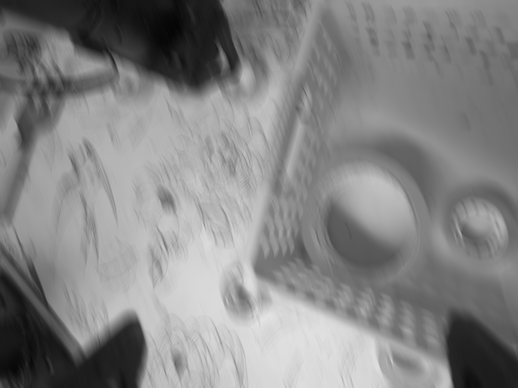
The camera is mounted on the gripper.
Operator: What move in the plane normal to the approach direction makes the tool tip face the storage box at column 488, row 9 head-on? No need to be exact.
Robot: 12 centimetres to the right, 8 centimetres up
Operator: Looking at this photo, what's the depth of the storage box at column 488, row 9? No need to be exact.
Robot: 21 centimetres
